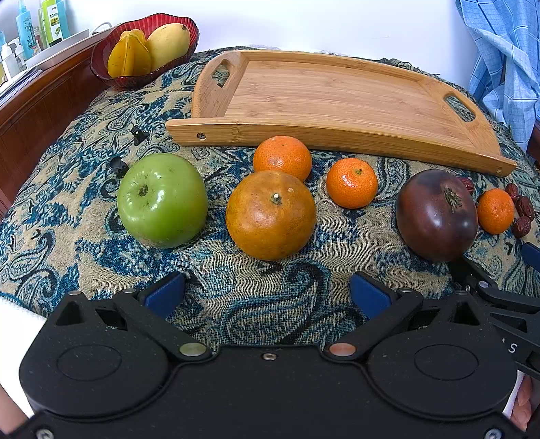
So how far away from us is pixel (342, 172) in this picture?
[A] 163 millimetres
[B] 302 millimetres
[A] 163 millimetres

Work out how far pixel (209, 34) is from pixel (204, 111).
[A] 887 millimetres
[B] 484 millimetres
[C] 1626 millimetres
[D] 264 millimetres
[B] 484 millimetres

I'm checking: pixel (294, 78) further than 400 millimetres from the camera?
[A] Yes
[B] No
[B] No

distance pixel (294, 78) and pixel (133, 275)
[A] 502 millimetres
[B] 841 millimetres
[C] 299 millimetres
[C] 299 millimetres

